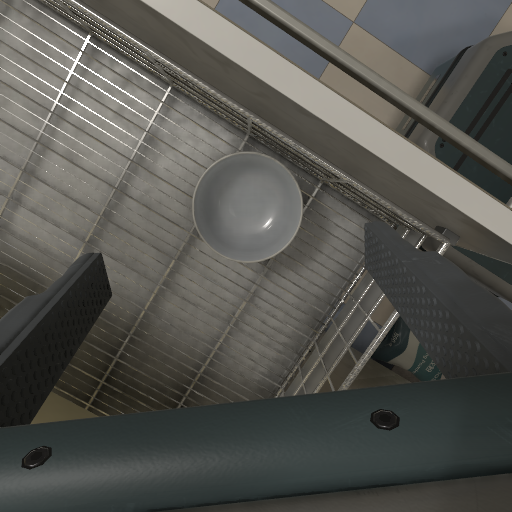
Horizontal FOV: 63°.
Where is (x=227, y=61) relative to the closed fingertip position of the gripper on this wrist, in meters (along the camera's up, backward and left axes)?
(0.122, -0.049, 0.007)

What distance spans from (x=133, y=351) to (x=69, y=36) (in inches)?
15.05

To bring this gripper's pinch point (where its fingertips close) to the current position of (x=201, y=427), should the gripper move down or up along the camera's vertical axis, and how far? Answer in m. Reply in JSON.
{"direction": "down", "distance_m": 0.028}

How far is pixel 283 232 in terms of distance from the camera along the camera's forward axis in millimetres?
449

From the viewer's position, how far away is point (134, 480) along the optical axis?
6.3 centimetres

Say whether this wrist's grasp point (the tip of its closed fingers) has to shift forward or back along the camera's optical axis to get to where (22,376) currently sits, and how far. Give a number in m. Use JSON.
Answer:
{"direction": "back", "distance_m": 0.080}

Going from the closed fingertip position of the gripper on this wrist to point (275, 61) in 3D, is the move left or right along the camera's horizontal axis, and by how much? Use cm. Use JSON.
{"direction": "right", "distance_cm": 2.2}

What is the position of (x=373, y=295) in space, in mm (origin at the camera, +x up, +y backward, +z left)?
(-45, -478, -135)

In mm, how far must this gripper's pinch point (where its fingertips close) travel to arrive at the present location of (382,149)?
120

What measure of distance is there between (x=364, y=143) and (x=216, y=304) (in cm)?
32.7

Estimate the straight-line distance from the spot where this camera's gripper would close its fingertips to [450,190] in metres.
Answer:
0.148

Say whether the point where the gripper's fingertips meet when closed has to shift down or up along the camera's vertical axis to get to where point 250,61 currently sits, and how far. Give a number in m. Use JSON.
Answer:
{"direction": "up", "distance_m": 0.116}

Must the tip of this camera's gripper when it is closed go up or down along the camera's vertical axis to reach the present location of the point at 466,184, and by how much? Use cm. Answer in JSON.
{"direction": "up", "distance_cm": 4.7}

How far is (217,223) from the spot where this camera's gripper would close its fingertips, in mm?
259

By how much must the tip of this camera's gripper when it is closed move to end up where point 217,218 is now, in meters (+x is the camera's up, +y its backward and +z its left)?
(0.044, -0.255, 0.033)

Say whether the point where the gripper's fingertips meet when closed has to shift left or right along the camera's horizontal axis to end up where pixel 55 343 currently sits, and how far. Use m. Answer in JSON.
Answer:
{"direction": "left", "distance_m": 0.062}

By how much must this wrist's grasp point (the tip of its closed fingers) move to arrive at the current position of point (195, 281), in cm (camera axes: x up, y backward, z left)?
(-3.0, -31.7, 6.6)

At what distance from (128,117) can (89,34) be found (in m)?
0.093

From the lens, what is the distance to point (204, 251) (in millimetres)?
518

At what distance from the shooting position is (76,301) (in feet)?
0.553
